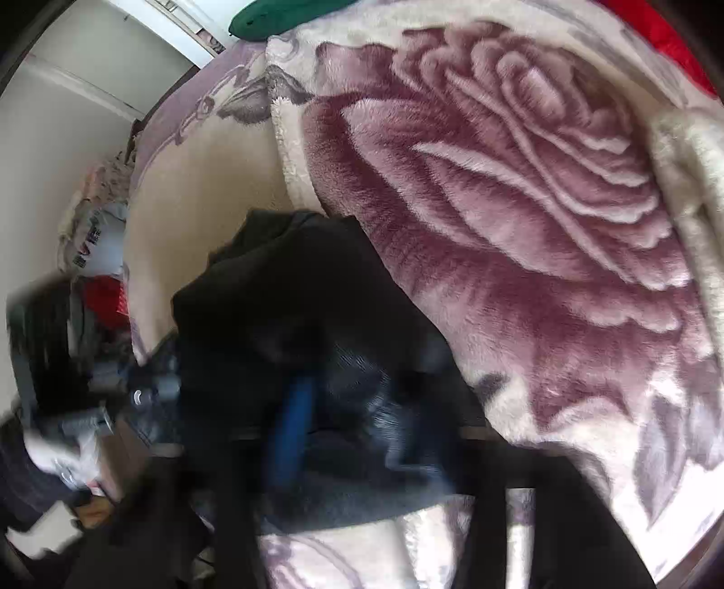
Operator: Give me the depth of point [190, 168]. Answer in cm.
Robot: About 29.8 centimetres
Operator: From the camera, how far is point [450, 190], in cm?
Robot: About 19.8 centimetres
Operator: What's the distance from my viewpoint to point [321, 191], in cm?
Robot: About 22.4 centimetres
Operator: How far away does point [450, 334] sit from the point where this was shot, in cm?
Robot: About 18.6 centimetres
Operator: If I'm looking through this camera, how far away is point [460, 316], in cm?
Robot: About 18.6 centimetres
